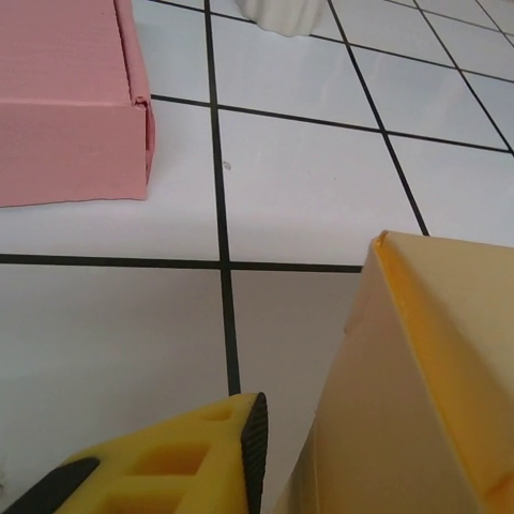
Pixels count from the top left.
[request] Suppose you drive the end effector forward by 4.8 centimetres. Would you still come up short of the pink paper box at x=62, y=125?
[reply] yep
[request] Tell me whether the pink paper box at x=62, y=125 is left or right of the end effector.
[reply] left
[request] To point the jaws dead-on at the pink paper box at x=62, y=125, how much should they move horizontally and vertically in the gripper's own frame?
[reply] left by 8.1 centimetres, up by 5.1 centimetres
